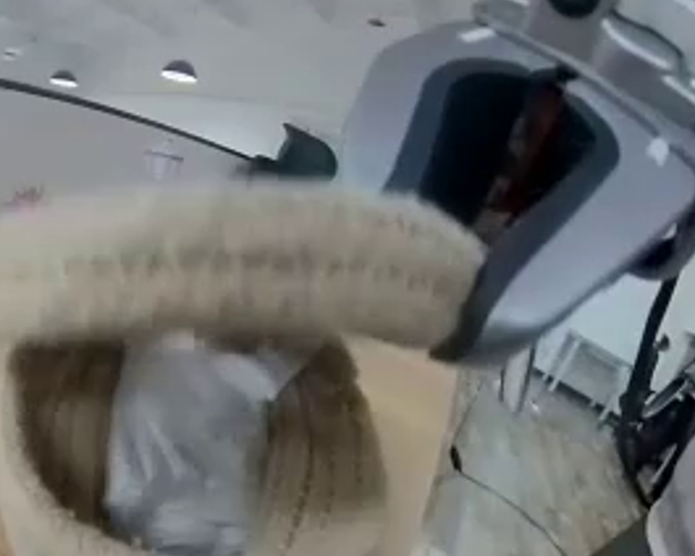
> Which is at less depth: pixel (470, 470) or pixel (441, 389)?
That would be pixel (441, 389).
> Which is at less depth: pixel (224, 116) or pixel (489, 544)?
That would be pixel (489, 544).
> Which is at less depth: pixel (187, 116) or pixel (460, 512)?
That would be pixel (460, 512).
